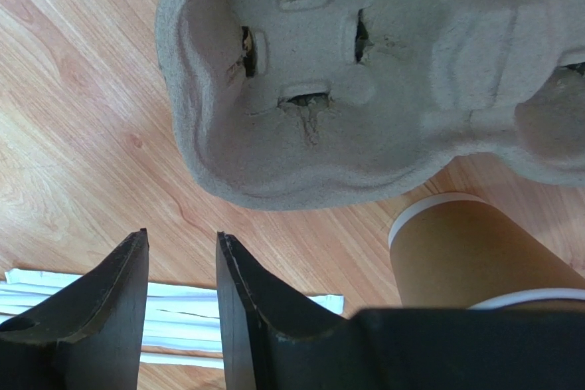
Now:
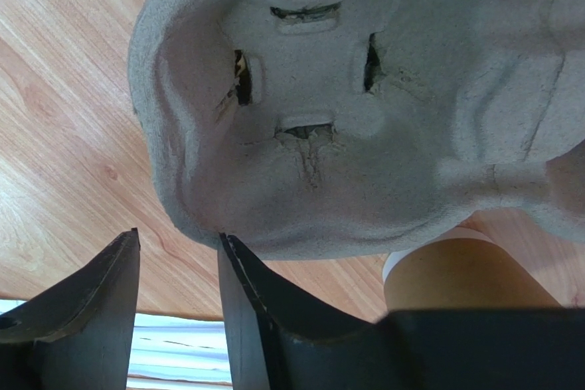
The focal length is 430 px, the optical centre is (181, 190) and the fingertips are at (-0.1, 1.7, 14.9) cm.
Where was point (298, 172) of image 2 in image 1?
[300, 132]
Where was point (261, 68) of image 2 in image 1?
[265, 42]
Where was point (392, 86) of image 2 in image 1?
[379, 52]
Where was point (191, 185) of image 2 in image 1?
[207, 139]
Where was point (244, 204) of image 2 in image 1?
[252, 163]
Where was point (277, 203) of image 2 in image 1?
[282, 159]
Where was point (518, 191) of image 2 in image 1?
[491, 138]
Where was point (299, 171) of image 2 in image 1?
[301, 131]
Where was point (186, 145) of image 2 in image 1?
[202, 99]
